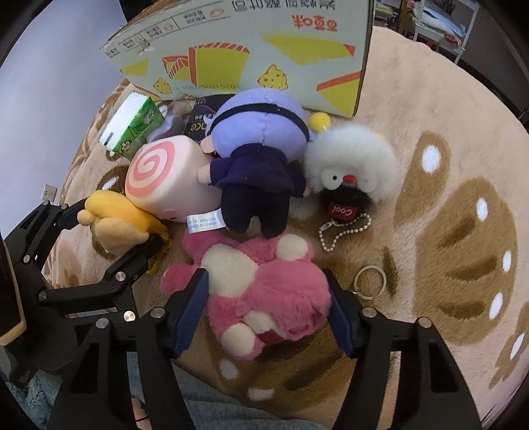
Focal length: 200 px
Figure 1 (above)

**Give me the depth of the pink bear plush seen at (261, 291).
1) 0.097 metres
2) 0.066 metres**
1)

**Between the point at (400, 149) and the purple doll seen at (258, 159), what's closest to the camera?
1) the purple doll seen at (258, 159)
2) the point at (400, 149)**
1)

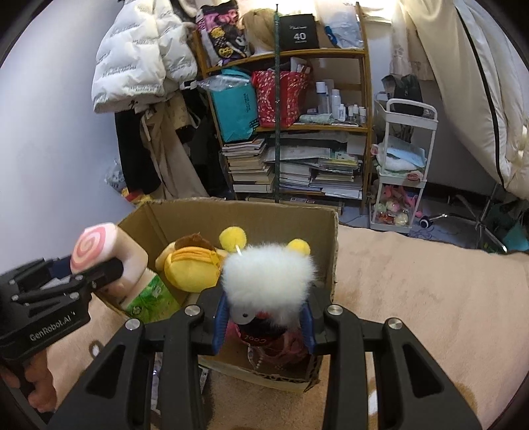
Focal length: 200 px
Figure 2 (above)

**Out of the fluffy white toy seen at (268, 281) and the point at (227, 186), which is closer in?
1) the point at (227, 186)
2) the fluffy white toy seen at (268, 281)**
2)

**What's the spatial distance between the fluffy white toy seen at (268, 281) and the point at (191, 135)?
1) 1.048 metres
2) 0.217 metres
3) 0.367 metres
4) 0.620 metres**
1)

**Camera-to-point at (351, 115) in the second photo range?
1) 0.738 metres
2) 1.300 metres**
1)

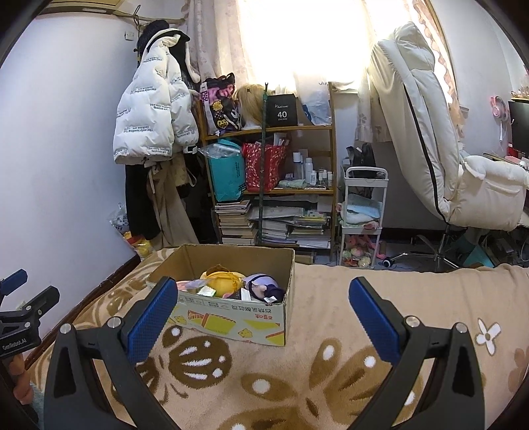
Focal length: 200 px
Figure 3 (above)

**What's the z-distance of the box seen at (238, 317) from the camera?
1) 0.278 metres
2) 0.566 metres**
1)

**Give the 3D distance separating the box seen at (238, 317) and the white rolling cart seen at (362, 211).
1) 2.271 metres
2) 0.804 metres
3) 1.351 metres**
2)

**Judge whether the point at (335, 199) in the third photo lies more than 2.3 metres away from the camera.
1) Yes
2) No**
2)

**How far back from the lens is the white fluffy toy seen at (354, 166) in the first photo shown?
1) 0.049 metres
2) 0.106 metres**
2)

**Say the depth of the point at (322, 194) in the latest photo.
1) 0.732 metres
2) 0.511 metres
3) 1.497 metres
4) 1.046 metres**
4)

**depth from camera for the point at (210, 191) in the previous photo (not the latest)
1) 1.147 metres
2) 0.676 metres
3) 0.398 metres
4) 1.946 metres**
1)

